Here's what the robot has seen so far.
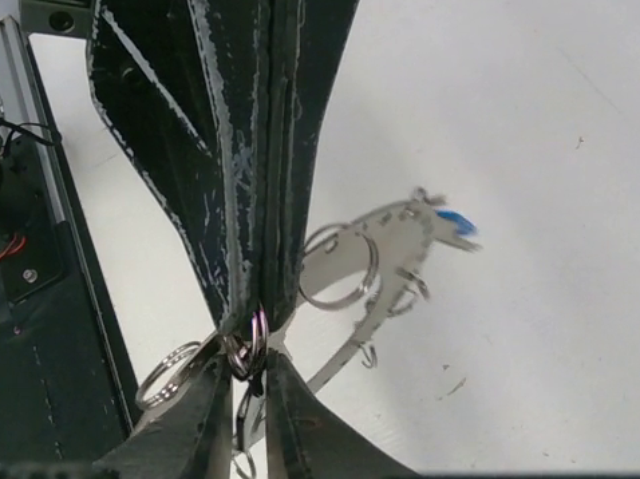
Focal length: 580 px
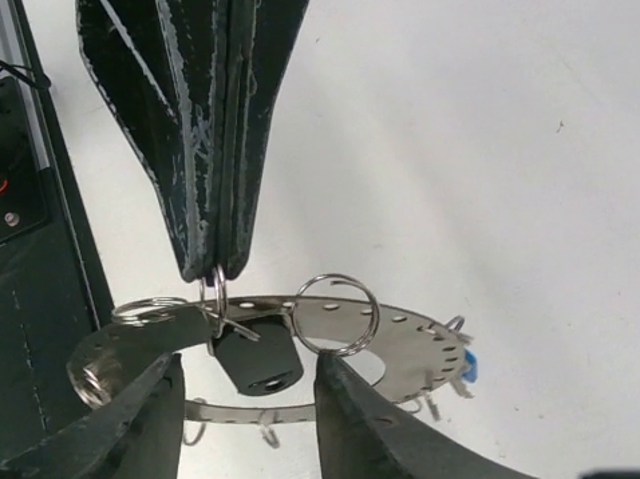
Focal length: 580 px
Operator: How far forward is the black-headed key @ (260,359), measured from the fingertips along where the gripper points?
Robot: Something like 0.7cm.
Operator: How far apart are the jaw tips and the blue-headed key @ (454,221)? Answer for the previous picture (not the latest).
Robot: It measures 35.6cm.
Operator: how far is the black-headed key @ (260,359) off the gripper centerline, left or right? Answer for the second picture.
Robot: Maybe 0.3cm to the right.
